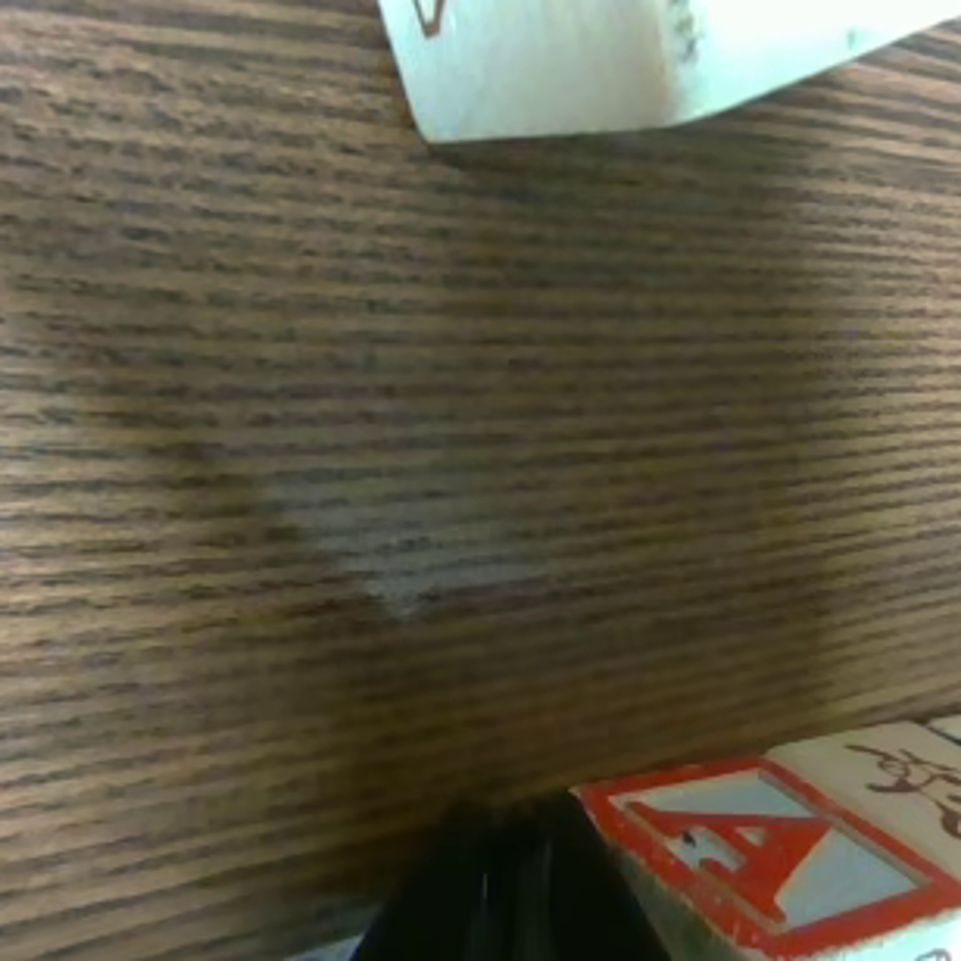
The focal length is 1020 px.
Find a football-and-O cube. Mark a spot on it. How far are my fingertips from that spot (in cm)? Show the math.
Where the fingertips would meet: at (501, 847), depth ≈ 9.5 cm
Football-and-O cube: at (575, 29), depth ≈ 5.5 cm
Forward = object depth - fingertip depth = 5.5 - 9.5 = -4.0 cm
Right of the fingertips ≈ 0.4 cm
Down from the fingertips ≈ -5.9 cm
Distance = √(forward² + right² + down²) = √((-4.0)² + 0.4² + (-5.9)²) = 7.1 cm
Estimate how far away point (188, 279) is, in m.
0.071
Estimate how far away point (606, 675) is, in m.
0.102
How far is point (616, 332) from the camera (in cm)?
9.2
